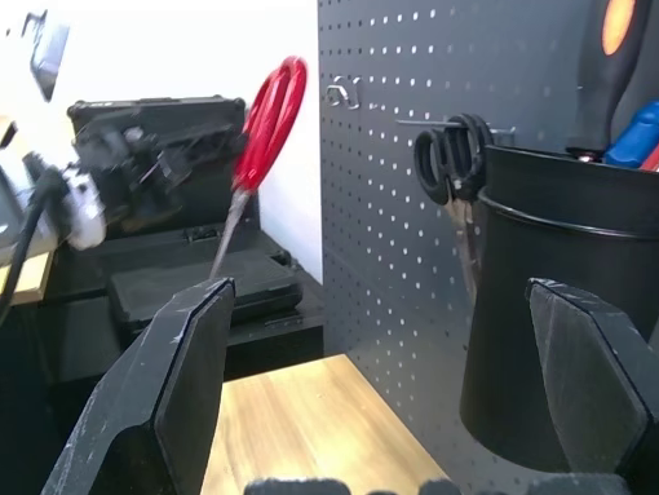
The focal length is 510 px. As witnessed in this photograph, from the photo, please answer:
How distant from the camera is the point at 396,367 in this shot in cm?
51.8

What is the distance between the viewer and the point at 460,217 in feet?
1.100

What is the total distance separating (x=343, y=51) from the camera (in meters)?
0.531

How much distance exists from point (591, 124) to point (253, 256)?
3.132ft

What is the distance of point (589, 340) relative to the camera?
0.095 m

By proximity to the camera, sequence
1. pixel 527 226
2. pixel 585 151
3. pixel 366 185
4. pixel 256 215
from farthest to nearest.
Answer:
pixel 256 215 → pixel 366 185 → pixel 585 151 → pixel 527 226

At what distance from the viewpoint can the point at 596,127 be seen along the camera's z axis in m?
0.218

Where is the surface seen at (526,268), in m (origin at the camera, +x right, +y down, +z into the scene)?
(0.070, 0.007, 0.180)

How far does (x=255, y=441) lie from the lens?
0.497 metres

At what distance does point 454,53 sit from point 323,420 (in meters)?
0.370

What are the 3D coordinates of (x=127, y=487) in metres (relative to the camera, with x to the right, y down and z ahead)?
(-0.031, 0.036, 0.076)

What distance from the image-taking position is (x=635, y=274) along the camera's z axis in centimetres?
16.8

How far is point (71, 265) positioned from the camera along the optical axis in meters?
1.199

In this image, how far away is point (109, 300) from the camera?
38.95 inches

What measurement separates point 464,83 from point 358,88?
0.564 ft

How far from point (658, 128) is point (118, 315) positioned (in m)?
0.862

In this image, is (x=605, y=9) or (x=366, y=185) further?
(x=366, y=185)

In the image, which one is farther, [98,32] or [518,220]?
[98,32]

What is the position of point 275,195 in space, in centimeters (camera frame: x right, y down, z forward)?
(-13.7, -13.3, 133.7)

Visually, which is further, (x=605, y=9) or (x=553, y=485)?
(x=605, y=9)

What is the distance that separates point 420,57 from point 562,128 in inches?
6.13

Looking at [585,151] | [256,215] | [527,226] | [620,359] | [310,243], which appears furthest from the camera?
[256,215]

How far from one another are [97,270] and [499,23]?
1.082 metres
